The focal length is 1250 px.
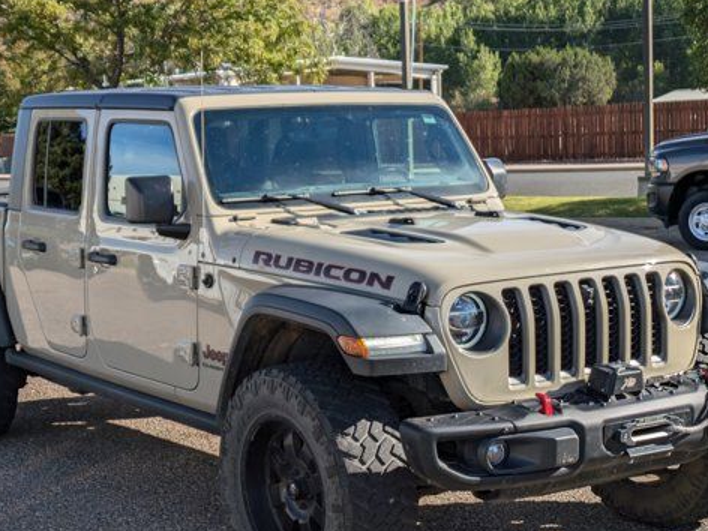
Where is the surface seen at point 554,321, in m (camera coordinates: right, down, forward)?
(0.70, 0.20, 4.44)

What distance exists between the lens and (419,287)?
432cm

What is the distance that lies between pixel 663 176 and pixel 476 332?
11634 mm

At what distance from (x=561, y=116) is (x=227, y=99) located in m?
45.2

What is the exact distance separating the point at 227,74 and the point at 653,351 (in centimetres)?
1745

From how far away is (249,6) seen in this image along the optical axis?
22.1 m

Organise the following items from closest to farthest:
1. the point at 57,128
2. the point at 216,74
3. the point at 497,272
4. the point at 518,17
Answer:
the point at 497,272 → the point at 57,128 → the point at 216,74 → the point at 518,17

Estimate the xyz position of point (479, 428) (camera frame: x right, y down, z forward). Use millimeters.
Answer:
(412, 535, 4128)

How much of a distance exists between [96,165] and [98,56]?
58.1 ft

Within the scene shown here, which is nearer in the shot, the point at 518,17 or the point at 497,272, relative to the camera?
the point at 497,272

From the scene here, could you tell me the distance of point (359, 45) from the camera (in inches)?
2833

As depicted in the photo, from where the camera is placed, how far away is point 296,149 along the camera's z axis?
224 inches

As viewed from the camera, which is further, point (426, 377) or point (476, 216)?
point (476, 216)

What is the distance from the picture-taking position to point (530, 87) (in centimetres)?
6133

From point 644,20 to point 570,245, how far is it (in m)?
17.4

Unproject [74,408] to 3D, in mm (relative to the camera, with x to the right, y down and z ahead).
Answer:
(-1802, 923, 7994)

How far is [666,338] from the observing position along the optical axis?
4.75 meters

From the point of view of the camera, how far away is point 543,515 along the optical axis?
5.64 meters

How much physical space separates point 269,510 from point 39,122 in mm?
2899

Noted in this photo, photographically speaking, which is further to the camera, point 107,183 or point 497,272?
point 107,183

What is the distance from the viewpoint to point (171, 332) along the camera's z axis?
543 cm

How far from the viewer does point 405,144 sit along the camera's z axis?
19.7ft

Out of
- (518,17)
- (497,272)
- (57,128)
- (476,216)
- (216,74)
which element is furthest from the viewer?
(518,17)
